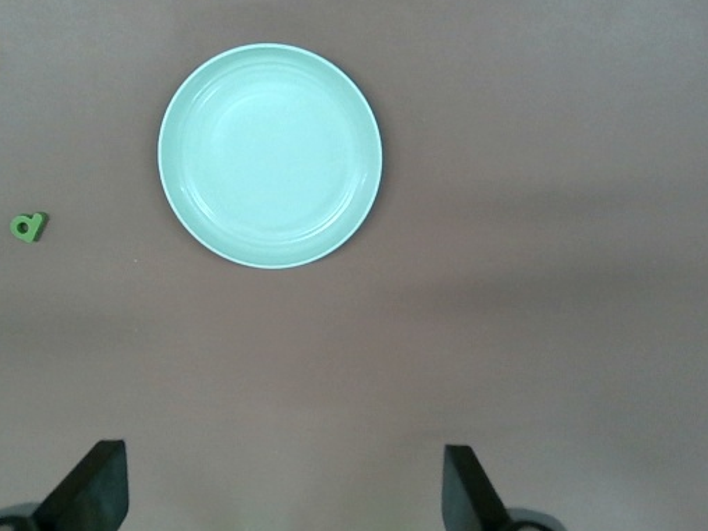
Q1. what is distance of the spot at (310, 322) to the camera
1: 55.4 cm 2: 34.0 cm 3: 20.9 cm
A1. 1: 55.4 cm

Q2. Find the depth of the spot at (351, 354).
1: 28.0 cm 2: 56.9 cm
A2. 2: 56.9 cm

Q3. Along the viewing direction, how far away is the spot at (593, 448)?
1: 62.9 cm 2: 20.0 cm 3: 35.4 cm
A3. 1: 62.9 cm

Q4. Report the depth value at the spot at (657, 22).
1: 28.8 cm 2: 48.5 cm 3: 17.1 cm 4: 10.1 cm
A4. 2: 48.5 cm

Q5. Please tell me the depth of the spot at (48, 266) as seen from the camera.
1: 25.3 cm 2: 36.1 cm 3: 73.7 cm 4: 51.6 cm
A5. 4: 51.6 cm

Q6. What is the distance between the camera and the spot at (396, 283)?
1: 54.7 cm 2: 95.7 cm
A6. 1: 54.7 cm

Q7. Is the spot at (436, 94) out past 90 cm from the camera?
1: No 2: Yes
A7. 1: No

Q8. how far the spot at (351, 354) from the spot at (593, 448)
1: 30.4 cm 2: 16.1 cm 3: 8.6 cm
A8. 1: 30.4 cm

